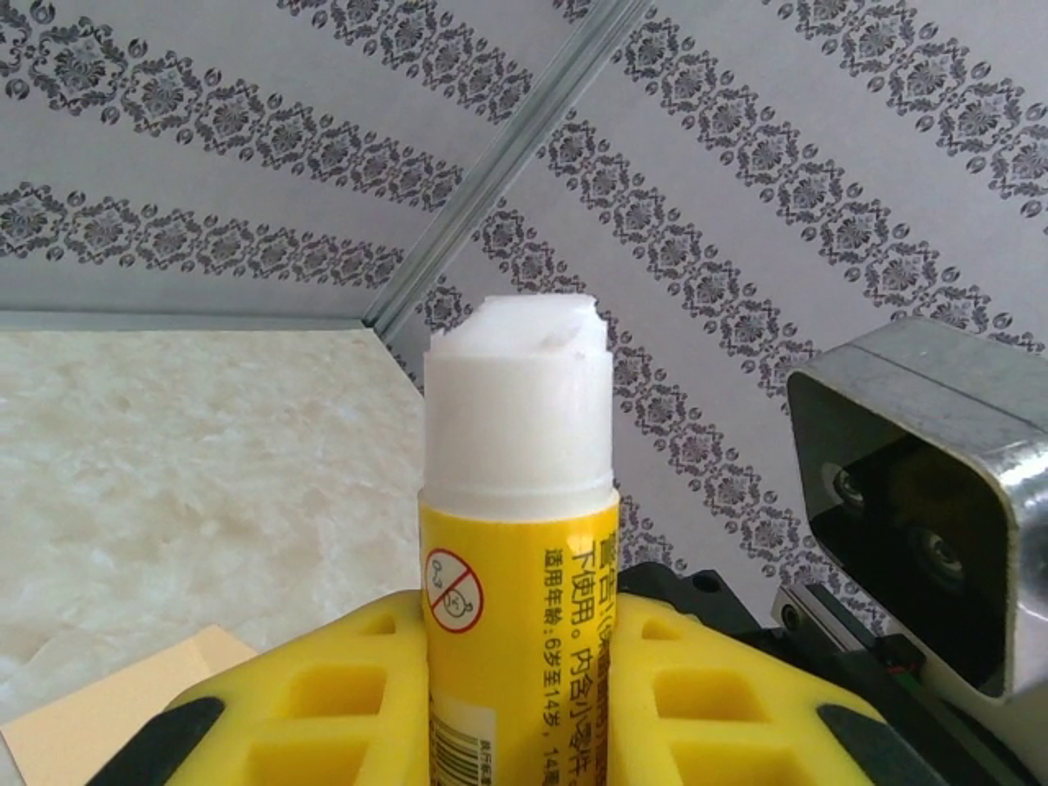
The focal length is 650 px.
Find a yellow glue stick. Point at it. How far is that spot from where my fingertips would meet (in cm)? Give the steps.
Where the fingertips would meet: at (518, 633), depth: about 9.4 cm
Yellow glue stick: at (518, 500), depth: about 7.2 cm
Ahead = object depth - fingertip depth = 7.2 - 9.4 = -2.2 cm
Right of the fingertips: about 0.0 cm
Down from the fingertips: about -2.3 cm
Total distance = sqrt(ahead^2 + right^2 + down^2) = sqrt((-2.2)^2 + 0.0^2 + (-2.3)^2) = 3.2 cm
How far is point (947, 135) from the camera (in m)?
0.585
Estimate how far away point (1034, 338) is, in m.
0.568
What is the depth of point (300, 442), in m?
0.627
